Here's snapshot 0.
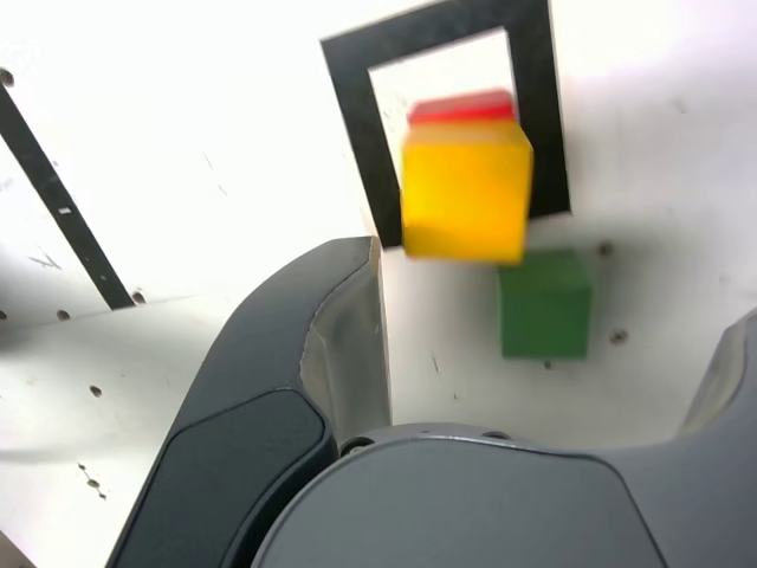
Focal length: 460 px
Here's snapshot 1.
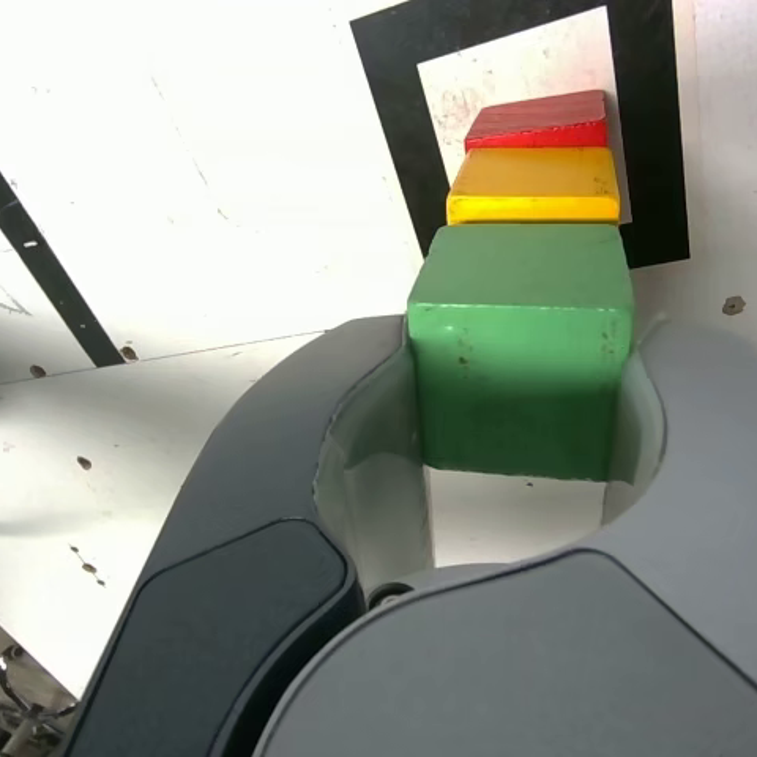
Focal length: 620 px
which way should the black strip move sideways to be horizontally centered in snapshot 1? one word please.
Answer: Right
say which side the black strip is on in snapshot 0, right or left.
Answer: Left
